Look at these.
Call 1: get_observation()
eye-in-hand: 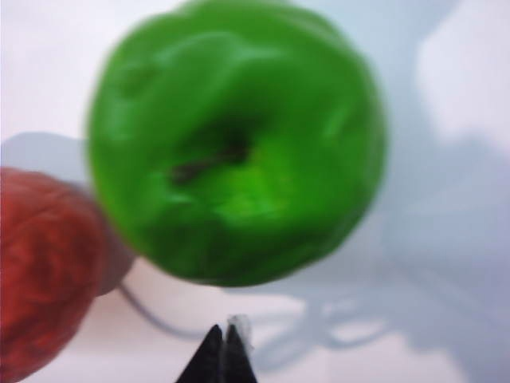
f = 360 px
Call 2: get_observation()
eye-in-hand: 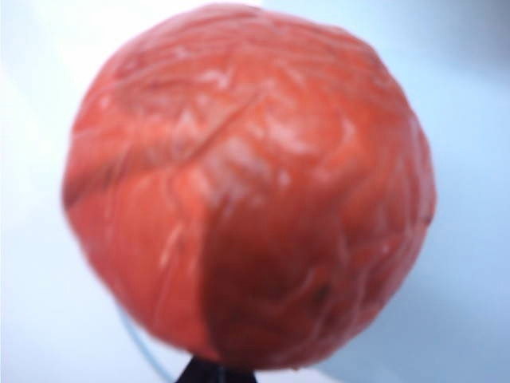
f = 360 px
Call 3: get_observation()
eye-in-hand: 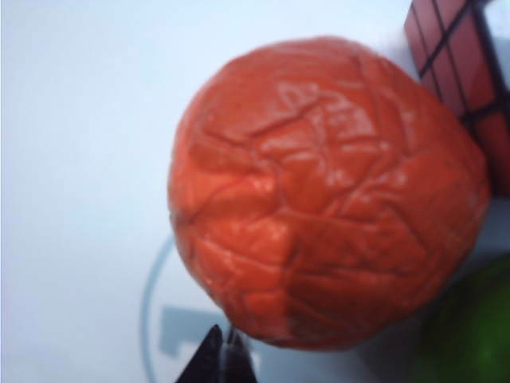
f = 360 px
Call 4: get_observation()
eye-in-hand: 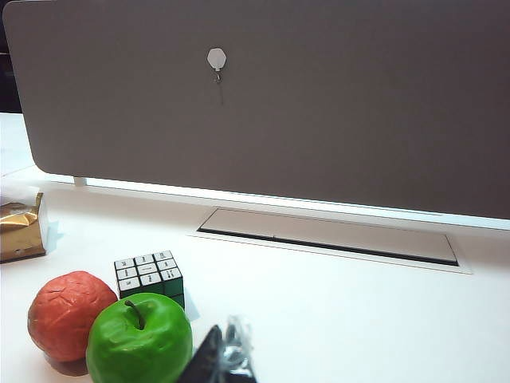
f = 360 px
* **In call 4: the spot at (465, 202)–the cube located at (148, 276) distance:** 48.4 cm.
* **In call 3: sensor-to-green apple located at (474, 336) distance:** 7.1 cm.
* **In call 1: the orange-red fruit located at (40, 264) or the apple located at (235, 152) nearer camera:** The apple.
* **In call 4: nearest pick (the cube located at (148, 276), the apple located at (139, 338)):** The apple.
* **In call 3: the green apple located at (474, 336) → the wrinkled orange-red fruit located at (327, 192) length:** 4.1 cm.
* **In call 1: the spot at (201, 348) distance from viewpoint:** 9.1 cm.
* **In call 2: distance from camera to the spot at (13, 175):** 13.8 cm.
